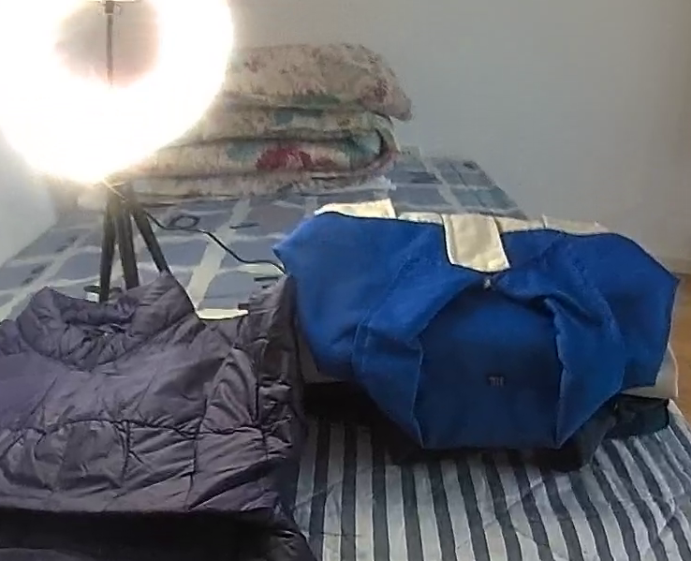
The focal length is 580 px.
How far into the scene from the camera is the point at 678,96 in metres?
1.509

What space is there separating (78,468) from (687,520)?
0.466 meters

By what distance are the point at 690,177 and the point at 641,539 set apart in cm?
166.5

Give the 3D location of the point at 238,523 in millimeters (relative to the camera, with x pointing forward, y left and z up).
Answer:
(326, 66, -147)

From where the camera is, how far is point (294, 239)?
1.651ft

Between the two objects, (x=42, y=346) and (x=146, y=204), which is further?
(x=146, y=204)

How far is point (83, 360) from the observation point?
56.8cm

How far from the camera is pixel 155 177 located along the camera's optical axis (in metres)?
1.181

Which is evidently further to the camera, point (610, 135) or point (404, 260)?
point (610, 135)

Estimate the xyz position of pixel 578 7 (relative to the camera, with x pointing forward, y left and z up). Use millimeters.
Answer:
(1411, -646, 811)

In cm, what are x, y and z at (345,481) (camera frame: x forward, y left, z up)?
(40.3, -0.1, -14.7)

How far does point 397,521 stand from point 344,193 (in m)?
0.920

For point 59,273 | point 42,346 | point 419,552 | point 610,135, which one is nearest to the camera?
point 419,552

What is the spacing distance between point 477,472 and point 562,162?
1.427 metres

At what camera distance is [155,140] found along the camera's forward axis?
61.1cm

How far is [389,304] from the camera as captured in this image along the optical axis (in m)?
0.446

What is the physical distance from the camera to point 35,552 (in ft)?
0.995

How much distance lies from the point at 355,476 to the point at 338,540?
68mm

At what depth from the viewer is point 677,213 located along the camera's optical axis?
1686 millimetres

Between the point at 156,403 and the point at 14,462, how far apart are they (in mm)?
127

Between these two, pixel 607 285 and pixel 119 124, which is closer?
pixel 607 285

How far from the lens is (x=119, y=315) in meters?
0.634

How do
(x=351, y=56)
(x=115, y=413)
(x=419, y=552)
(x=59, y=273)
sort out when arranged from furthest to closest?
(x=351, y=56) > (x=59, y=273) > (x=115, y=413) > (x=419, y=552)
